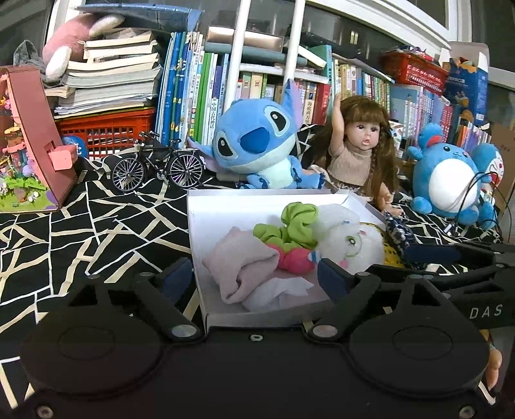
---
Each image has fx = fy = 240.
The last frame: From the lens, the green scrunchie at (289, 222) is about eleven inches away.
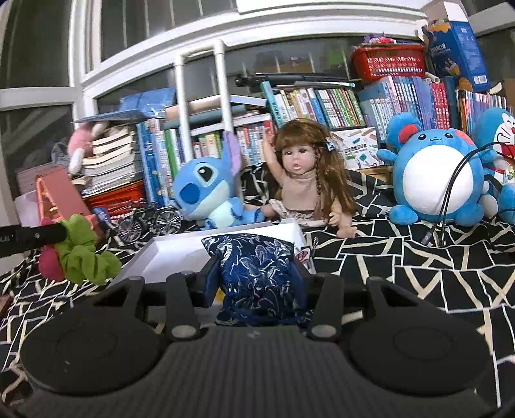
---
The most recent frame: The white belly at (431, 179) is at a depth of fourteen inches.
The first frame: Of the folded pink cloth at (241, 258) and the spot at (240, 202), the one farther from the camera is the spot at (240, 202).
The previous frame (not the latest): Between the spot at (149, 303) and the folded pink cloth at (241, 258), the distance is five inches.
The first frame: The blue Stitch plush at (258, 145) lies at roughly fifteen inches from the camera.
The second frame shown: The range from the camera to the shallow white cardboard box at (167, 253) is eighteen inches.
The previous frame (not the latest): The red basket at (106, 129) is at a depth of fifteen inches.
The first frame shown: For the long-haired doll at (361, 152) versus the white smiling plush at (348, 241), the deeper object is the long-haired doll.
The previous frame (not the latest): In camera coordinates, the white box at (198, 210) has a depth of fourteen inches.
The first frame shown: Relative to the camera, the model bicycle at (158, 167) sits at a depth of seventeen inches.
